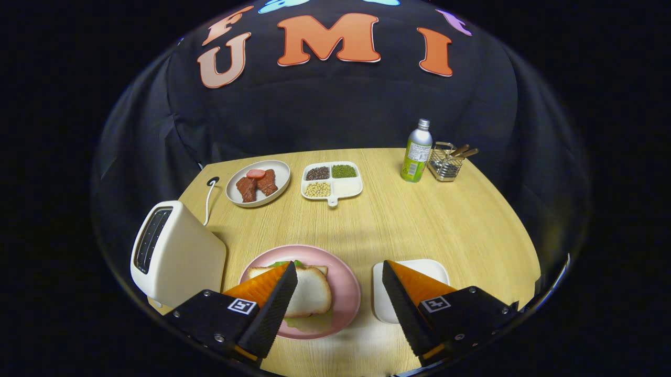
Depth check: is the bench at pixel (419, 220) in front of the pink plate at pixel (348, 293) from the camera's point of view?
No

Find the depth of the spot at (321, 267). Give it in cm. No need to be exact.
26

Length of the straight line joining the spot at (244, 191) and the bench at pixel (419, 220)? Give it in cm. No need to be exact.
46

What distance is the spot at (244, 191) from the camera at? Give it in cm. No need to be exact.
42

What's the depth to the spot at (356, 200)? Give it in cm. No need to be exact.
43

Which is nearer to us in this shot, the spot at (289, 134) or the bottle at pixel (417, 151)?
bottle at pixel (417, 151)

